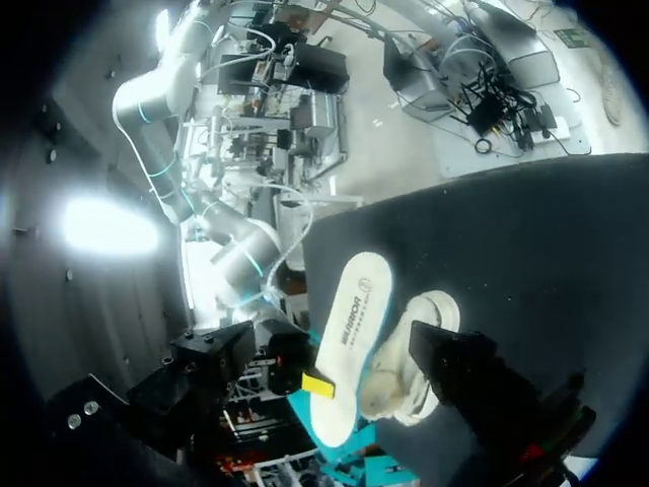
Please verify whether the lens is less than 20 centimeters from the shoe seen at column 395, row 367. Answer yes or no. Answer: no
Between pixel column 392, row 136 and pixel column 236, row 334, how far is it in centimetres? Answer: about 150.2 centimeters
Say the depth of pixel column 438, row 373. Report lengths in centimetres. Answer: about 6.5 centimeters
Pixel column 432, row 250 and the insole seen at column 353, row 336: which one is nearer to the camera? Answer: the insole seen at column 353, row 336
